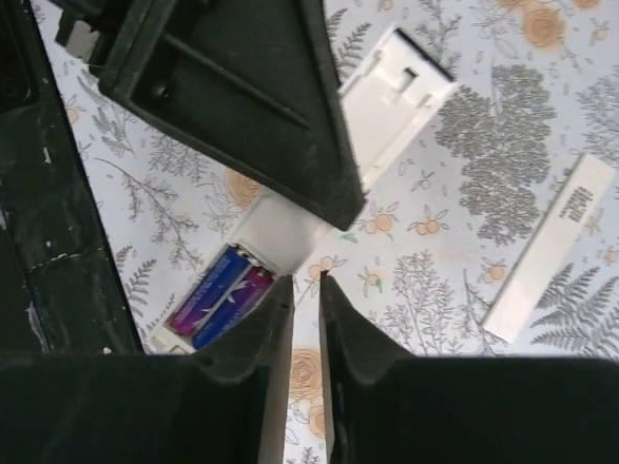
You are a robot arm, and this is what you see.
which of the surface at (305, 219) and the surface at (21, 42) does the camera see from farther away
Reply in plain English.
The surface at (21, 42) lies farther out.
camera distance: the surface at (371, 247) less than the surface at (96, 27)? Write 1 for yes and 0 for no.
0
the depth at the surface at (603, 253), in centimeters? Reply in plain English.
Around 31.1 centimeters.
